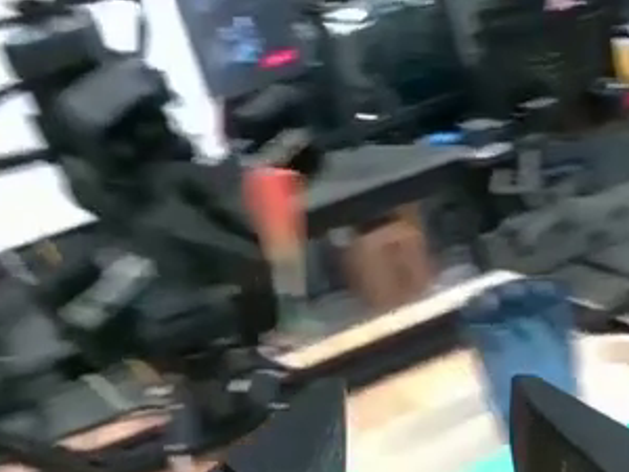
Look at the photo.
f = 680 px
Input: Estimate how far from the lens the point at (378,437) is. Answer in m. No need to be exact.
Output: 0.57
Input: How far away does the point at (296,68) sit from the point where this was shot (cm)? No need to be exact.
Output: 109
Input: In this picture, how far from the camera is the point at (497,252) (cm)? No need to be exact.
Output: 360
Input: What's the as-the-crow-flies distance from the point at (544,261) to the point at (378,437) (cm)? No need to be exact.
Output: 309
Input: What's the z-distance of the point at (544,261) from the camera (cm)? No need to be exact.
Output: 345
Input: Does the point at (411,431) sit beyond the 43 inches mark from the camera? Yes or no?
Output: No
